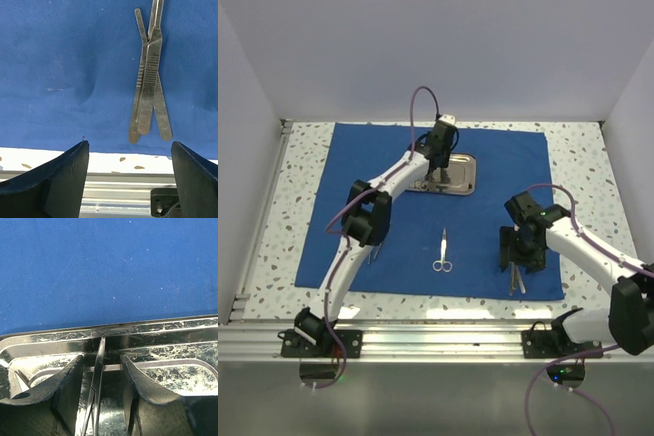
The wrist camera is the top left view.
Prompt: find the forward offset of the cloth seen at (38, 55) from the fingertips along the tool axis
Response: 5.5 cm

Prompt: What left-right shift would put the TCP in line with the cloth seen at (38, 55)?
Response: left: 6.9 cm

